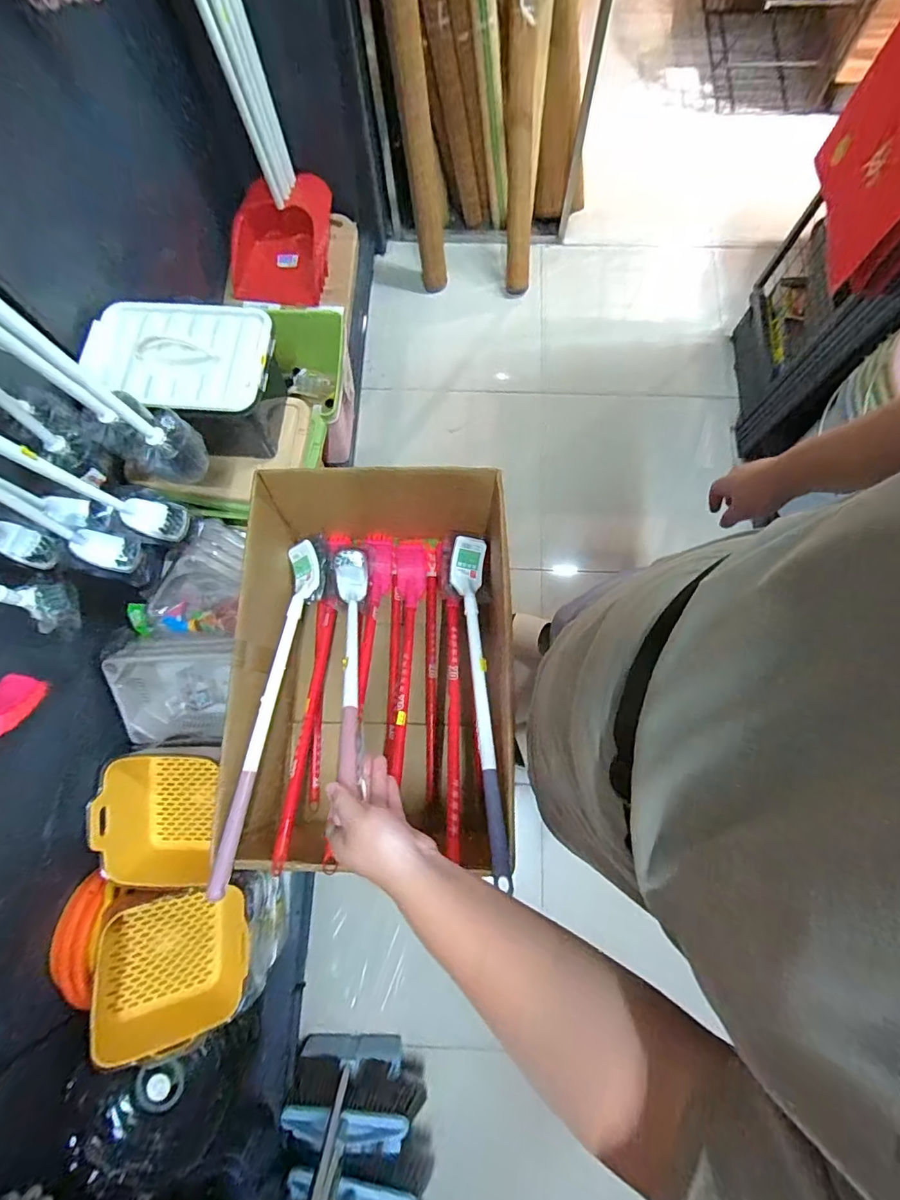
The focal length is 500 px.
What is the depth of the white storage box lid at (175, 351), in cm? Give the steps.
Opposite edges: (80, 352), (267, 361)
Actual size ~ 35.4 cm
Size in pixels = sqrt((267 - 80)**2 + (361 - 352)**2) = 187 px
Distance from the camera = focal length * actual size / size in pixels = 500 * 35.4 / 187 = 94.7 cm
